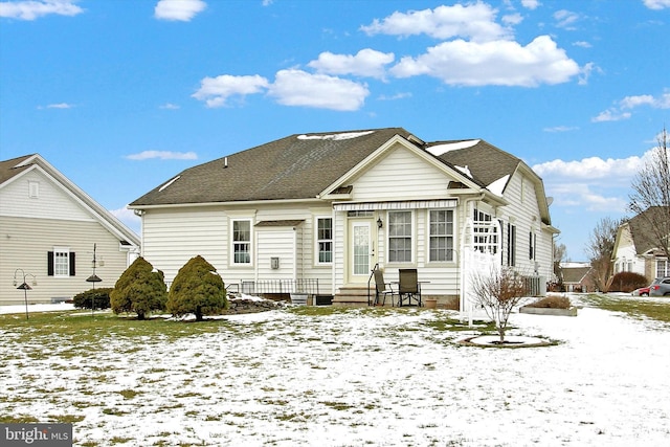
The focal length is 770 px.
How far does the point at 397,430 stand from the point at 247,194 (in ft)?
63.6

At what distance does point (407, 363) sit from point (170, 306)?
8.73 m

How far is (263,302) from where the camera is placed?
881 inches

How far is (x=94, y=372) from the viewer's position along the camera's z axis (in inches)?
440

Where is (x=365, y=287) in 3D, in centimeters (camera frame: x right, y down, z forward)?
(94, 194, 2330)

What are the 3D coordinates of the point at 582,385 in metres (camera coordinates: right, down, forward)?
(3.10, 2.03, 9.61)

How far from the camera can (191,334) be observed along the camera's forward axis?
15.6m

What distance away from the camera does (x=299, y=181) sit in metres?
26.3

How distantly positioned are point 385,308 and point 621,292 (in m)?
34.6

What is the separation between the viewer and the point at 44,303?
3297 cm

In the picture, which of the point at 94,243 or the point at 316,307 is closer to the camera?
the point at 316,307

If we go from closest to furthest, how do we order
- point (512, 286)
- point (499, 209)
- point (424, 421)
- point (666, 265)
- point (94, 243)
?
point (424, 421) → point (512, 286) → point (499, 209) → point (94, 243) → point (666, 265)

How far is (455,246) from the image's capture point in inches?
882

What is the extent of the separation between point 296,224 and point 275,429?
17582 millimetres

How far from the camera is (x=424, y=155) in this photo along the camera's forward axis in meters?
22.6

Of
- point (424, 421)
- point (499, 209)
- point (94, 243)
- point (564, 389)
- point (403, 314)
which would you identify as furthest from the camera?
point (94, 243)

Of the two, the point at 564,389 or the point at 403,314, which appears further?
the point at 403,314

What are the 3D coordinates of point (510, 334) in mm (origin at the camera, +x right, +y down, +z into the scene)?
(3419, 2163, 14953)

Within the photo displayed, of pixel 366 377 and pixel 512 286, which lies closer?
pixel 366 377

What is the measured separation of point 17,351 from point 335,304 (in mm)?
11331

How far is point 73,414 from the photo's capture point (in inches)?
330

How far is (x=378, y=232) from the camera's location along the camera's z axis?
23.4 m

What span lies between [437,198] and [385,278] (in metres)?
2.88
